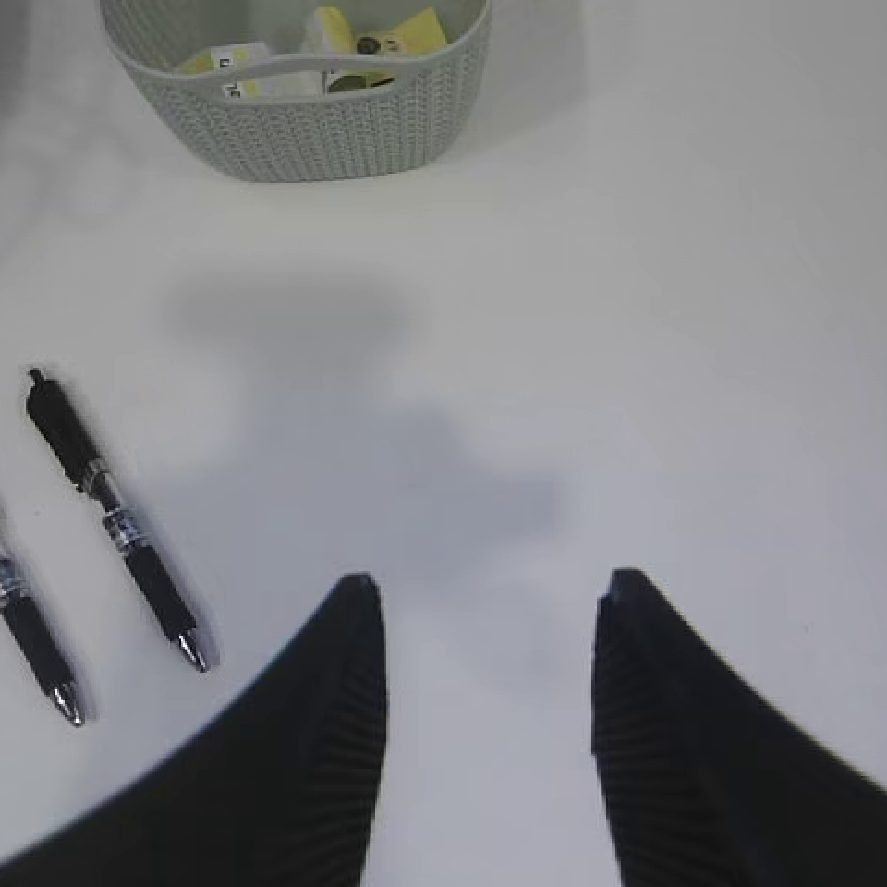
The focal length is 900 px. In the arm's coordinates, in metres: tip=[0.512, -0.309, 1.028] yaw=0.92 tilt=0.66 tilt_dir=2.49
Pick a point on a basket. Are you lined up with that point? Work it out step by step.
Basket: pixel (390, 128)
Where the gripper would land if lowered vertically: (474, 613)
Error right in the picture ≈ -0.034 m
Error up in the picture ≈ 0.195 m
Picture right, in the arm's axes = (cos(yaw), sin(yaw)) = (cos(0.92), sin(0.92)) = (0.606, 0.796)
Picture up, in the arm's axes = (-sin(yaw), cos(yaw)) = (-0.796, 0.606)
Move = error right × picture right + error up × picture up = -0.034 × (0.606, 0.796) + 0.195 × (-0.796, 0.606) = (-0.176, 0.091) m
Goal = tip + move = (0.512, -0.309) + (-0.176, 0.091) = (0.336, -0.218) m
Distance to move = √((-0.176)² + 0.091²) = 0.198 m
Lined up (within 0.02 m)? 0.198 ≥ 0.02, so no
